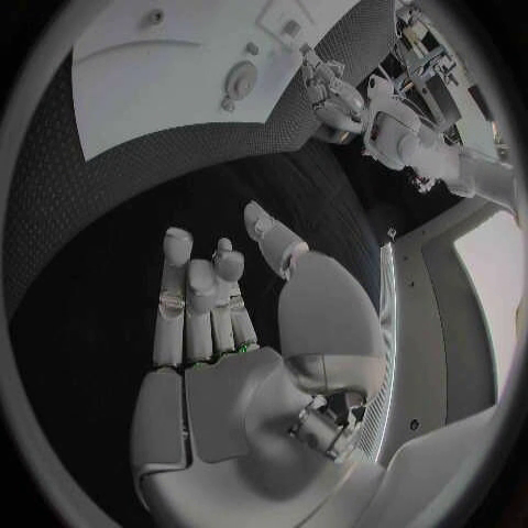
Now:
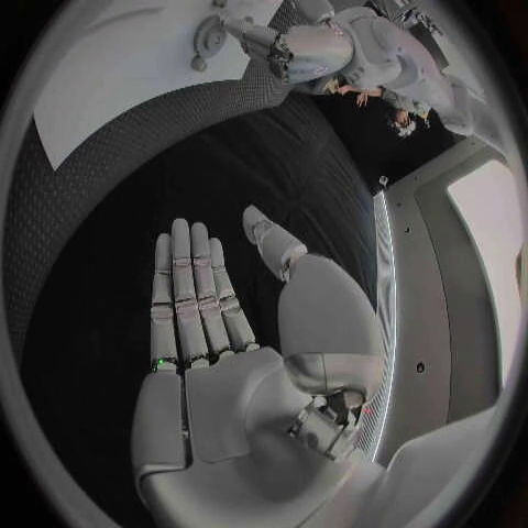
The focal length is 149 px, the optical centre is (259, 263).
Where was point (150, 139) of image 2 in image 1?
[176, 161]
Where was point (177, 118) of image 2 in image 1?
[203, 148]
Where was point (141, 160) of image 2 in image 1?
[165, 177]
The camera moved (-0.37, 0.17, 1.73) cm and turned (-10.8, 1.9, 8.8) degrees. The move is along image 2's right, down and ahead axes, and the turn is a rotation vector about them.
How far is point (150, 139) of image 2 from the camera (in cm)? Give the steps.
In image 1: (176, 161)
Lens distortion: too large to triangulate
Estimated depth ≈ 19.2 cm
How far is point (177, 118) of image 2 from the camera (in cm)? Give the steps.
In image 1: (203, 148)
Lens distortion: too large to triangulate
Estimated depth ≈ 21.6 cm
